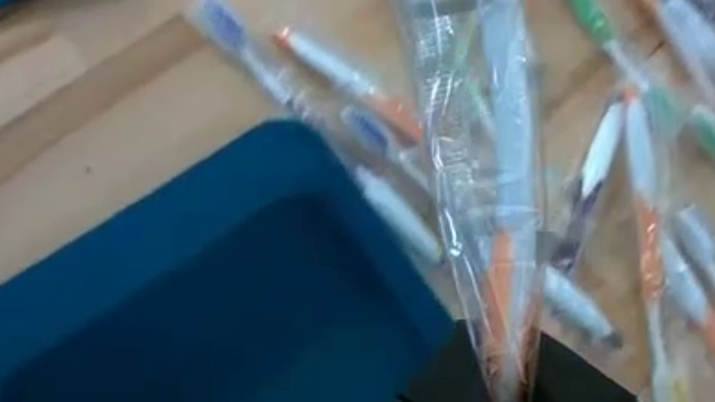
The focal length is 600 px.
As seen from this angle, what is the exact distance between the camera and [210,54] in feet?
1.043

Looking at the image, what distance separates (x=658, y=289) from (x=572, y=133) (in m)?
0.097

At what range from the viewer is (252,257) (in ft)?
0.961

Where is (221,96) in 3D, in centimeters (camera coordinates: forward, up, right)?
(31.3, 5.1, -6.6)

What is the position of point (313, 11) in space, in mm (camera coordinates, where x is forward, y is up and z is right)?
(328, 99, -22)

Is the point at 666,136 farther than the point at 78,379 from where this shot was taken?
Yes

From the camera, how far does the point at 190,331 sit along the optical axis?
284 mm

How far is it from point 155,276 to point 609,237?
0.749ft

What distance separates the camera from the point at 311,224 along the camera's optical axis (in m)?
0.297

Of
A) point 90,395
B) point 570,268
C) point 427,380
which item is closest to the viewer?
point 427,380

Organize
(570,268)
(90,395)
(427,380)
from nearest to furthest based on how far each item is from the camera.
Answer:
1. (427,380)
2. (90,395)
3. (570,268)

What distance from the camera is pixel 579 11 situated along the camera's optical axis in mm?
337

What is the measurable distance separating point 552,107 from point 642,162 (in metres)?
0.059

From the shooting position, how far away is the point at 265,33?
1.058 feet

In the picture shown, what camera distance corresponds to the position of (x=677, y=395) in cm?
28.7

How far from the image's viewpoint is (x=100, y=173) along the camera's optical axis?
30.1 centimetres

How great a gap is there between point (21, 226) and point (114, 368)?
0.258 ft

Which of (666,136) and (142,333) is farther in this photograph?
(666,136)

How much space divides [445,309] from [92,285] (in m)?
0.162

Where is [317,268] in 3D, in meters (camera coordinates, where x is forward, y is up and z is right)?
(0.293, -0.033, -0.019)

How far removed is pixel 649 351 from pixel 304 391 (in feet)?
0.587

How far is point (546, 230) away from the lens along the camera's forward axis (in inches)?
11.91
